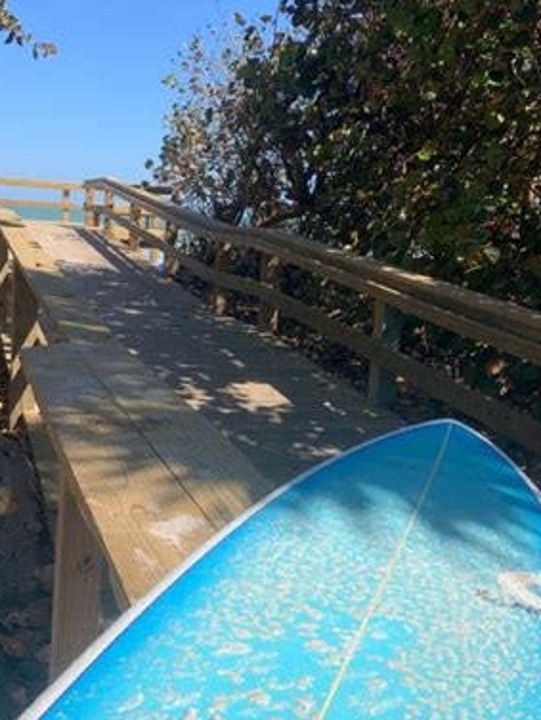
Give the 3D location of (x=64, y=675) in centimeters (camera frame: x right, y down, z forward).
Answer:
(-34, 52, 149)

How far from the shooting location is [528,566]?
2.16 metres

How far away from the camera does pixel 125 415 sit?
285 centimetres

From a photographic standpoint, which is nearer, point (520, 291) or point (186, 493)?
point (186, 493)

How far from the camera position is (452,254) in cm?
579

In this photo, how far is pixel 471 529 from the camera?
233 cm

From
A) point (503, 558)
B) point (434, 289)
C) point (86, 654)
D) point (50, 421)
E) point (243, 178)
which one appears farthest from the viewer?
point (243, 178)

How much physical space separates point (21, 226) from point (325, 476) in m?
5.68

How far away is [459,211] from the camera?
5528 millimetres

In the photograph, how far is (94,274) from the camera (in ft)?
33.6

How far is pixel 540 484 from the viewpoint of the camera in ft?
16.3

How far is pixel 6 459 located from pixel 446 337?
10.0ft

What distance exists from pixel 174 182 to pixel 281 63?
420 centimetres

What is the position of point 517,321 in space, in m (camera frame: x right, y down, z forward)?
(1.12, -0.17, 4.18)

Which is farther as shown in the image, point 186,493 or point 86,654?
point 186,493

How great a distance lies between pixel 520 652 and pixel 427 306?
3.41 m

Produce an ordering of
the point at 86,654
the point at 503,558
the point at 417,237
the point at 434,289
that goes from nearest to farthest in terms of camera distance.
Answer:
the point at 86,654 → the point at 503,558 → the point at 434,289 → the point at 417,237

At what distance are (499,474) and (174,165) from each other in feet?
32.6

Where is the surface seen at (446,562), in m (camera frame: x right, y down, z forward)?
(0.40, 0.46, 2.09)

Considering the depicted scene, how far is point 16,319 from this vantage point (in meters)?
6.48

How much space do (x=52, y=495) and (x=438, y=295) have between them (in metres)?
2.42

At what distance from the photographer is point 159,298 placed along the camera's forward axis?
9.05m

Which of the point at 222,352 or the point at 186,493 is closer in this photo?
the point at 186,493
